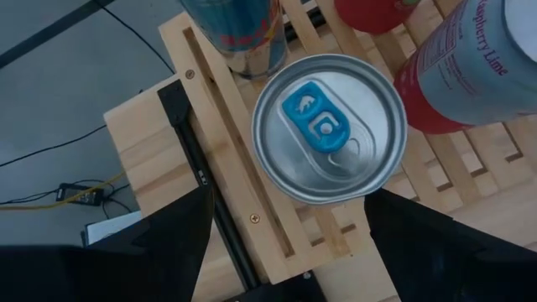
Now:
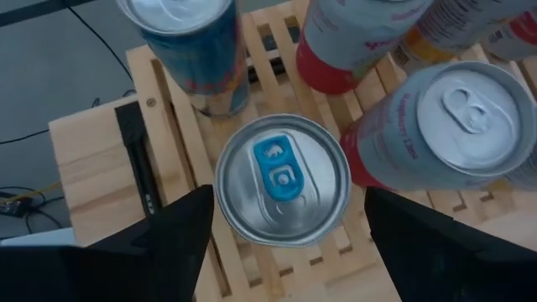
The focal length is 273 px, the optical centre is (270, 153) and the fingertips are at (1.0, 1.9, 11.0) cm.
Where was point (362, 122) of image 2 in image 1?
[422, 51]
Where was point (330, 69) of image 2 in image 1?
[376, 0]
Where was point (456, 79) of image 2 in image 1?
out of view
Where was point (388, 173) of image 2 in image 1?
[461, 104]
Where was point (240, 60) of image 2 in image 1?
[275, 7]
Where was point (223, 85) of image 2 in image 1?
[260, 35]
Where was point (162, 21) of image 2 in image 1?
out of view
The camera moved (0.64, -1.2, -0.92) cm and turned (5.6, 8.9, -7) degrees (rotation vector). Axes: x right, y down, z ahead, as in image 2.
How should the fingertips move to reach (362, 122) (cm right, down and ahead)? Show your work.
Same point in image 1: (422, 51)
Lens distortion: small
Without the rotation = (422, 51) rotated by (-5.6, -8.9, 7) degrees = (376, 101)
Shift in y = 101 − 122 = -21 px
Pixels from centre = 101 − 153 = -52 px
Depth = (focal length × move down − pixels from centre × move ahead) / shift = (273 × (-1.2) − (-52) × (-0.92)) / (-21) = (-327.6 − 47.84) / (-21) = -375.44 / (-21) = 17.9 cm
Right of the camera = (x − centre x) × depth / focal length = (362 − 270) × 17.9 / 273 = 6.0 cm
Down from the camera = (y − centre y) × depth / focal length = (122 − 153) × 17.9 / 273 = -2.0 cm
From the fingertips = (right, down, depth) − fingertips = (6.0, -2.0, 17.9) − (1.0, 1.9, 11.0) = (5.0, -3.9, 6.9) cm
Is that point where the fingertips would close? no
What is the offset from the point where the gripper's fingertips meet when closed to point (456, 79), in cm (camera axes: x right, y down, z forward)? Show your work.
Same point in image 1: out of view, so can't triangulate
Estimated depth ≈ 12.9 cm
Right of the camera ≈ 9.0 cm
Down from the camera ≈ -3.6 cm
From the fingertips = (right, down, depth) − fingertips = (9.0, -3.6, 12.9) − (1.0, 1.9, 11.0) = (8.0, -5.5, 1.9) cm
Is that point where the fingertips would close? no
